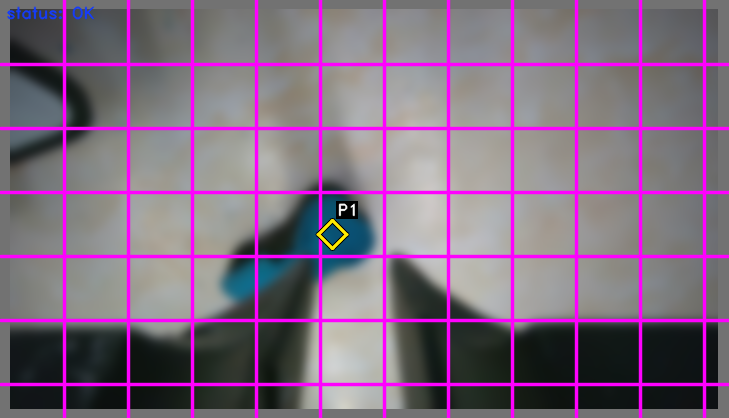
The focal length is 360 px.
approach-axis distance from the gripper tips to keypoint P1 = 2.0 cm
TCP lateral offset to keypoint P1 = 1.1 cm to the left
